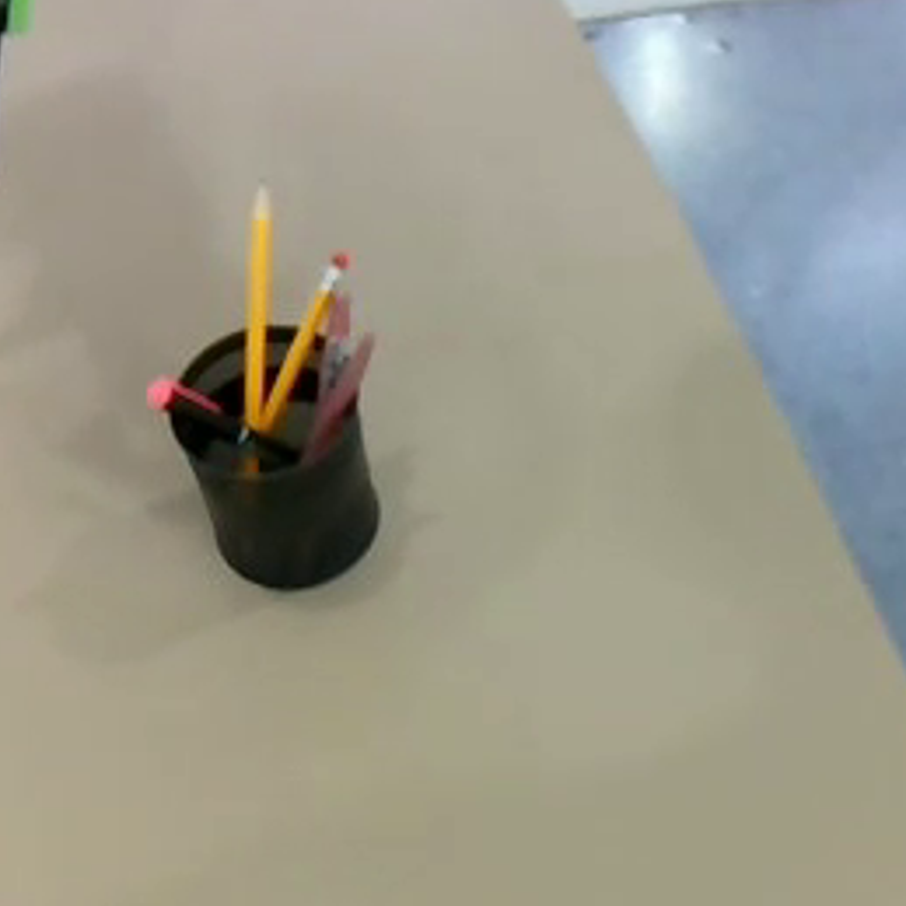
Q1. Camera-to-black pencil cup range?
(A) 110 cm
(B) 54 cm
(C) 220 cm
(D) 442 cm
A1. (B) 54 cm

